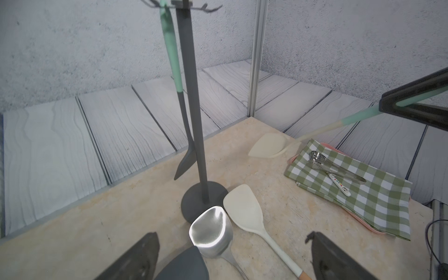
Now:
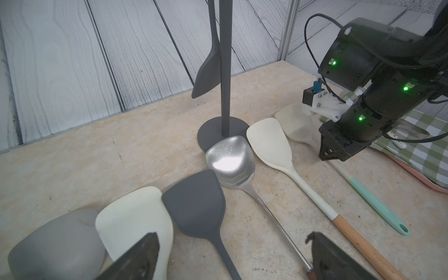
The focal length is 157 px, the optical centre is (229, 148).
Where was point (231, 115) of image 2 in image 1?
[210, 180]
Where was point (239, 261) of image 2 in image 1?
out of view
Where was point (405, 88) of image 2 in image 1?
moved
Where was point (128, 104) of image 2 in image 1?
[114, 178]
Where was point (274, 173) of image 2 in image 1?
[249, 235]
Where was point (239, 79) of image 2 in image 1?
[215, 139]
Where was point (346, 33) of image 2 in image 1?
moved
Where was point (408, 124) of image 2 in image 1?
[350, 173]
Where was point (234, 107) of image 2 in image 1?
[212, 170]
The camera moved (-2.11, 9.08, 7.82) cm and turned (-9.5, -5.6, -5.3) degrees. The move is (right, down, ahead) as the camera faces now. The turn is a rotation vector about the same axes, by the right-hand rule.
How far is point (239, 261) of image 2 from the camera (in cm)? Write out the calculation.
Match in image 1: out of view, so can't triangulate
Estimated depth ≈ 22.7 cm
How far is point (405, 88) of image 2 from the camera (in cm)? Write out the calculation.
Match in image 1: it moved, so can't triangulate
Estimated depth ≈ 18.3 cm
